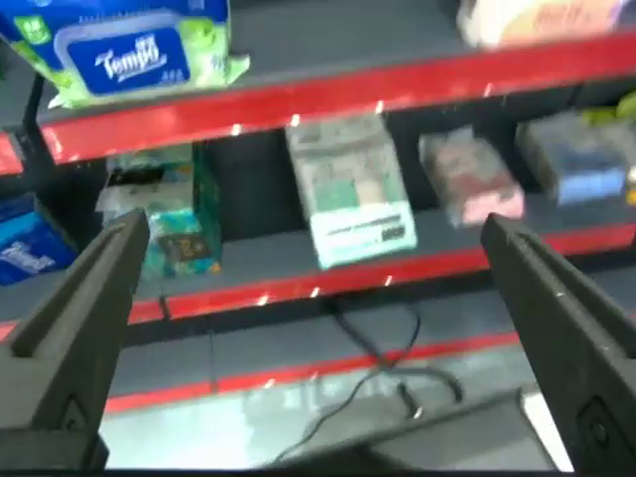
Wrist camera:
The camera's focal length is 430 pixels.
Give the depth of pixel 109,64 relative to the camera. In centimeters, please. 36.8 centimeters, roughly.
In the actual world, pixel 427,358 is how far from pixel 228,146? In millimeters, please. Close to 727 millimeters.
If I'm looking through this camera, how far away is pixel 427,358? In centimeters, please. Somewhere near 113.6 centimeters.
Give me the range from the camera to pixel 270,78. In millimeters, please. That's 422 millimeters.
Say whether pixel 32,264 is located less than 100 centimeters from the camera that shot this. yes
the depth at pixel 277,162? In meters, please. That's 0.856 meters.
